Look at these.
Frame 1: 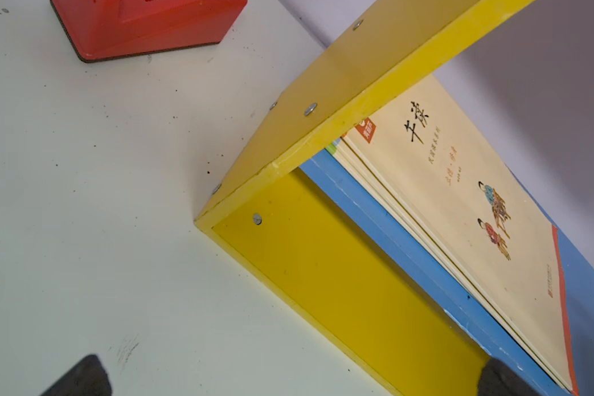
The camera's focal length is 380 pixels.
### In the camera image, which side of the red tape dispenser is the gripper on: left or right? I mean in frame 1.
right

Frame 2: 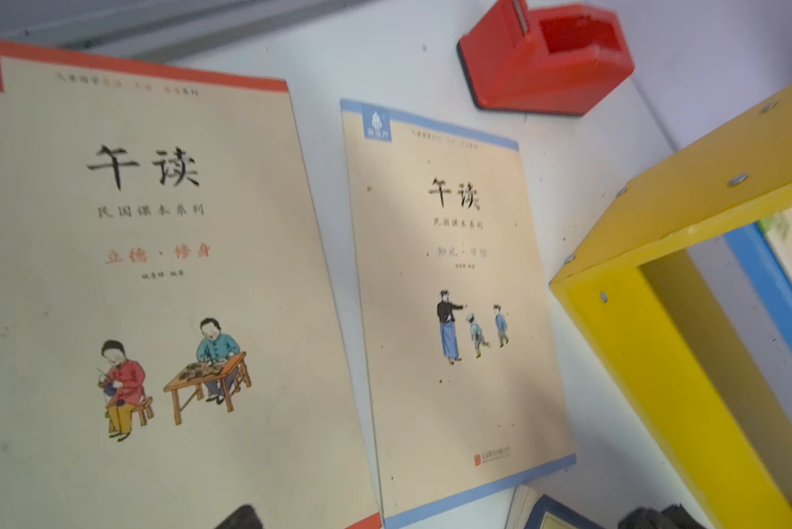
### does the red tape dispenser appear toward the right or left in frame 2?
right

